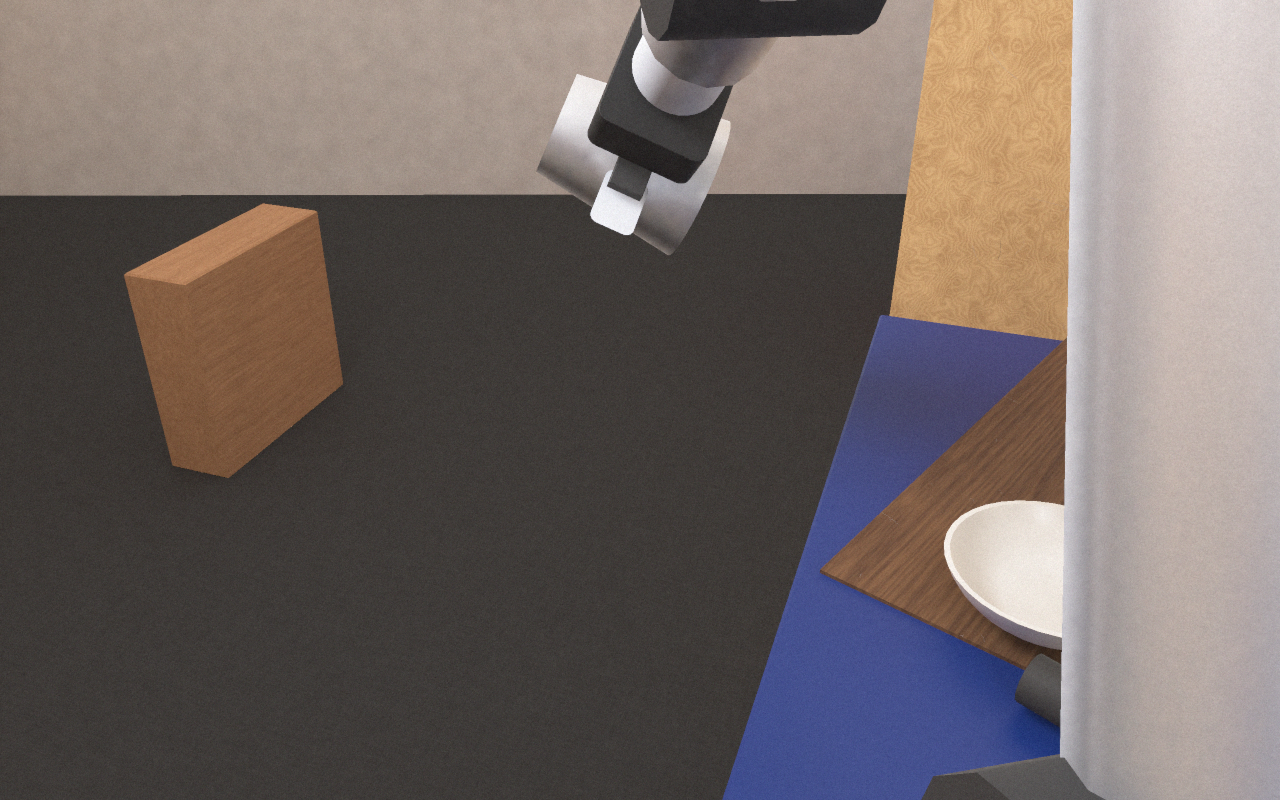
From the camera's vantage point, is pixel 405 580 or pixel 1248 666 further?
pixel 405 580

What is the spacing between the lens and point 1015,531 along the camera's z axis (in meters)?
0.57

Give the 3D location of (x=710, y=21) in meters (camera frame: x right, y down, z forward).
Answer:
(0.027, -0.147, 0.405)

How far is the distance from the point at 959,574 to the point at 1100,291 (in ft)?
1.35

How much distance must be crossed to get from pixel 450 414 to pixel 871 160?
6.935 ft

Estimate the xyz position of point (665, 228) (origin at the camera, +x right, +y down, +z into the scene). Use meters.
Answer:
(0.015, -0.098, 0.598)

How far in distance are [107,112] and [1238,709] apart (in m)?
4.19

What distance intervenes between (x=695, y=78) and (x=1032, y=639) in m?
0.30

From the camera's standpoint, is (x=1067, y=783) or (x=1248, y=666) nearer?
(x=1248, y=666)

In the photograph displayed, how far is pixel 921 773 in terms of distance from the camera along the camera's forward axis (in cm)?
44.9

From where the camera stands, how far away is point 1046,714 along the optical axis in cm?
46.2

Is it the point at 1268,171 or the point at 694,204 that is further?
the point at 694,204

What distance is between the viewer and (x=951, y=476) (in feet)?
2.11

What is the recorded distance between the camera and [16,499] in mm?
2171

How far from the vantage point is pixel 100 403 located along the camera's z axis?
2.52 metres

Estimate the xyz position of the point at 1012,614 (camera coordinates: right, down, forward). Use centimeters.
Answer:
(18.9, 10.9, 52.8)

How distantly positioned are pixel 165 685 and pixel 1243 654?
6.089 ft

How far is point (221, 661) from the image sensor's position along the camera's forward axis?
1769 millimetres

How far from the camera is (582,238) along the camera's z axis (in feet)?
11.48

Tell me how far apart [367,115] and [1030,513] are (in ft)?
11.60

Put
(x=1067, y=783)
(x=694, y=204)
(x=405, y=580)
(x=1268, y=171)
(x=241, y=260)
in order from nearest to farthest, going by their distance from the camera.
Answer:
1. (x=1268, y=171)
2. (x=1067, y=783)
3. (x=694, y=204)
4. (x=405, y=580)
5. (x=241, y=260)

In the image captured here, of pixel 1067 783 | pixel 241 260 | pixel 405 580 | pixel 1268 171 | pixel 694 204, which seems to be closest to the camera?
pixel 1268 171

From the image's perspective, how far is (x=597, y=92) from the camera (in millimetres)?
586
